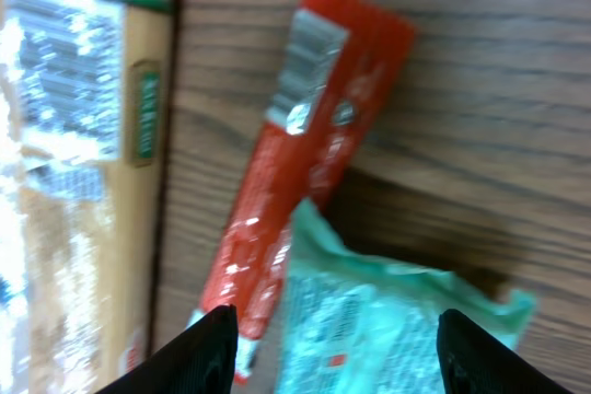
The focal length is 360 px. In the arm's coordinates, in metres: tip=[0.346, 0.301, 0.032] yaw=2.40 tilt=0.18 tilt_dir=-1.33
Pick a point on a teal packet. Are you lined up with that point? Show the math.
Teal packet: pixel (363, 301)
Spot straight below the gripper: (346, 299)
Offset right in the image ≈ 0.005 m
Offset up in the image ≈ 0.000 m
Image right, in the arm's axes = (cos(yaw), sin(yaw)) = (cos(2.40), sin(2.40)) = (-0.737, 0.675)
Image up, in the arm's axes = (-sin(yaw), cos(yaw)) = (-0.675, -0.737)
Move = offset right × image right + offset up × image up = 0.005 × (-0.737, 0.675) + 0.000 × (-0.675, -0.737) = (-0.004, 0.003) m
Goal = tip + move = (0.346, 0.301) + (-0.004, 0.003) = (0.342, 0.304) m
Distance to move = √((-0.004)² + 0.003²) = 0.005 m
Lined up (within 0.02 m)? 0.005 < 0.02, so yes
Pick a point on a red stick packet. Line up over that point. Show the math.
Red stick packet: pixel (349, 44)
Spot straight below the gripper: (346, 299)
Offset right in the image ≈ -0.002 m
Offset up in the image ≈ 0.072 m
Image right, in the arm's axes = (cos(yaw), sin(yaw)) = (cos(2.40), sin(2.40)) = (-0.737, 0.675)
Image up, in the arm's axes = (-sin(yaw), cos(yaw)) = (-0.675, -0.737)
Move = offset right × image right + offset up × image up = -0.002 × (-0.737, 0.675) + 0.072 × (-0.675, -0.737) = (-0.047, -0.054) m
Goal = tip + move = (0.346, 0.301) + (-0.047, -0.054) = (0.299, 0.247) m
Distance to move = √((-0.047)² + (-0.054)²) = 0.072 m
Already lined up (within 0.02 m)? 0.072 ≥ 0.02, so no
